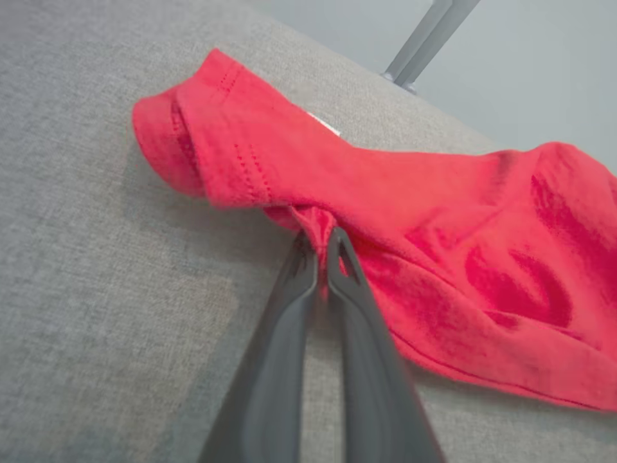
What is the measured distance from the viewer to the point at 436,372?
140 millimetres

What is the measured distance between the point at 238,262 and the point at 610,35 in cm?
77.6

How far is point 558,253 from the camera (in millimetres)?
201

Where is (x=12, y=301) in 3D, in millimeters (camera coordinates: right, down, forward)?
(-93, 22, 96)

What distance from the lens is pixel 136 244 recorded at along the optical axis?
0.121m

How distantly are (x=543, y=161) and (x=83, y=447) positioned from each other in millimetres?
295

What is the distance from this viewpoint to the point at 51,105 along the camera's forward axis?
129mm

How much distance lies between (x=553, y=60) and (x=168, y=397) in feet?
2.551

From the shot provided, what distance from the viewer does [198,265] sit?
12.9cm

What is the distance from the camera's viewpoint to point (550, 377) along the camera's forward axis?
0.153m

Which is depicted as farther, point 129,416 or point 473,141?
point 473,141

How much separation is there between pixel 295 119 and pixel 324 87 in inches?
3.76

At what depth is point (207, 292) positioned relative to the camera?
0.416 ft

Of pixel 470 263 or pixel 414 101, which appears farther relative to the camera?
pixel 414 101

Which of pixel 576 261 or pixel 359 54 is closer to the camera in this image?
pixel 576 261

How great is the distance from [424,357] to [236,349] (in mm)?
81

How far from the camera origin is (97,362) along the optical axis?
101mm

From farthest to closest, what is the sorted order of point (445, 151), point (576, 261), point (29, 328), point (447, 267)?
1. point (445, 151)
2. point (576, 261)
3. point (447, 267)
4. point (29, 328)

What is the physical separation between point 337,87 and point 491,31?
467 millimetres

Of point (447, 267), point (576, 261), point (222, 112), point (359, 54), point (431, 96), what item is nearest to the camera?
point (222, 112)

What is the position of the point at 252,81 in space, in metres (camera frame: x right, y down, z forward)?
(-0.029, -0.078, 0.161)

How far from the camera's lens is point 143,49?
16.8 cm

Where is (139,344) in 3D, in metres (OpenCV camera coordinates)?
(-0.058, 0.039, 0.108)
